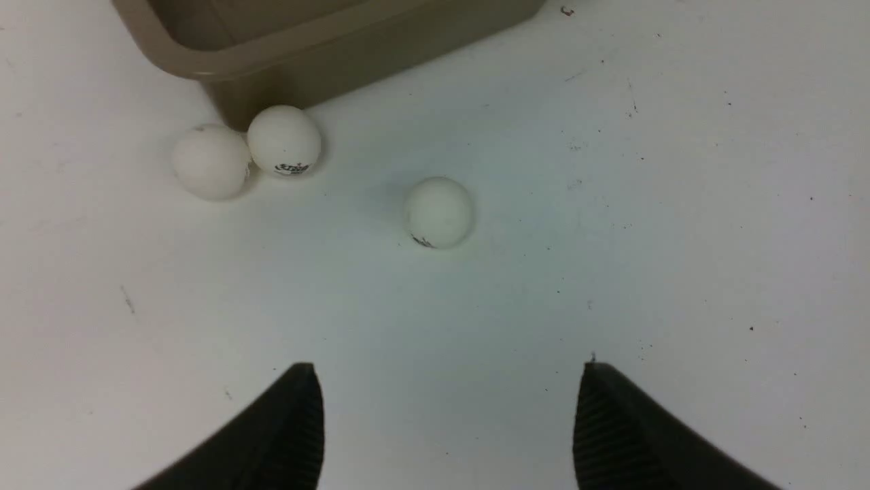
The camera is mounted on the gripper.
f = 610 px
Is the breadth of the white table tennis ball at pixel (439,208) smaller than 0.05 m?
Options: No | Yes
Yes
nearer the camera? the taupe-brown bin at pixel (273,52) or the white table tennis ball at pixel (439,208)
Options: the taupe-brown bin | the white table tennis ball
the taupe-brown bin
